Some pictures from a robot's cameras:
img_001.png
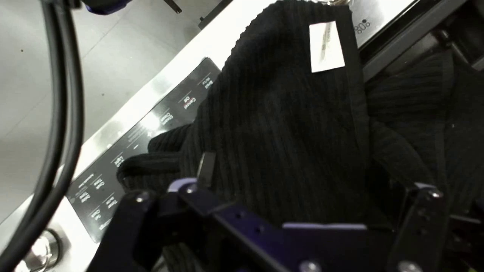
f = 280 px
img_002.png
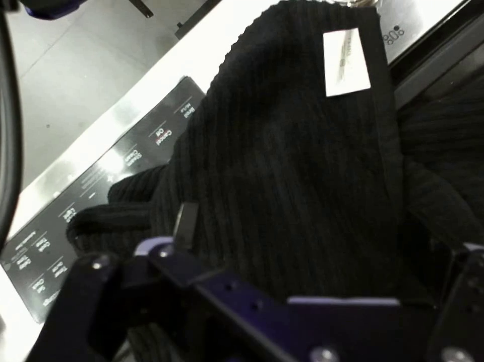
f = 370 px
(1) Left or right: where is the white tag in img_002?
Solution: right
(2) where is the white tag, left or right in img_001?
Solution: right
